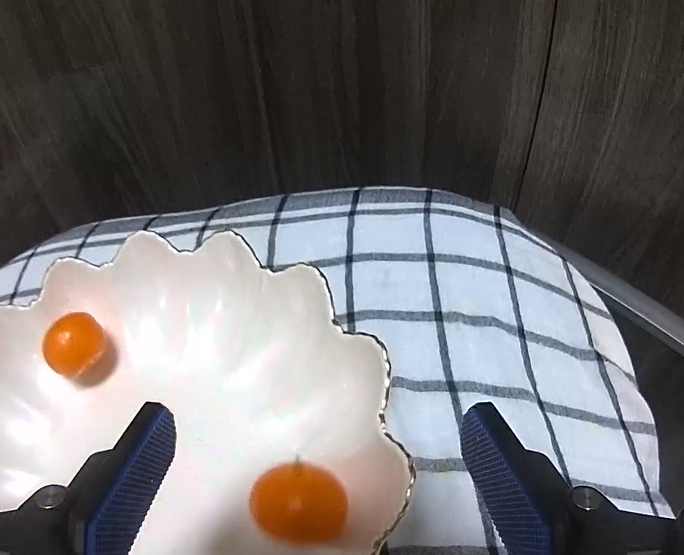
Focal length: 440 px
**Question:** What distance separates the checked cloth located at x=491, y=293 from the camera in centimeters? Answer in JSON.
**Answer:** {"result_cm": 30.5}

**Question:** Range to the spot at pixel x=151, y=33 in centimeters? Answer in JSON.
**Answer:** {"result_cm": 41.3}

**Question:** What's the straight distance from the spot at pixel x=115, y=470 over to the checked cloth located at x=491, y=293 in centimeters? Answer in JSON.
**Answer:** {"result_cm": 27.6}

**Question:** distance from camera to the spot at pixel x=432, y=470 in centimeters? Answer in JSON.
**Answer:** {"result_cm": 22.7}

